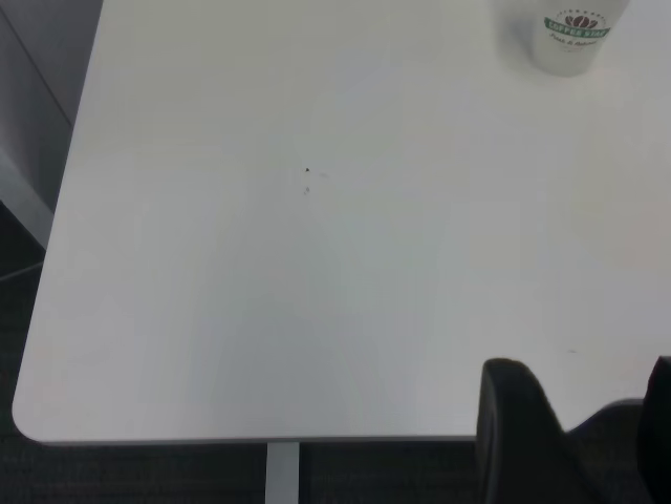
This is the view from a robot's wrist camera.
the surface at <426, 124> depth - 23.5 inches
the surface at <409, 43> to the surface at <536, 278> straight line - 10.8 inches
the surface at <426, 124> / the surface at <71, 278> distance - 13.3 inches
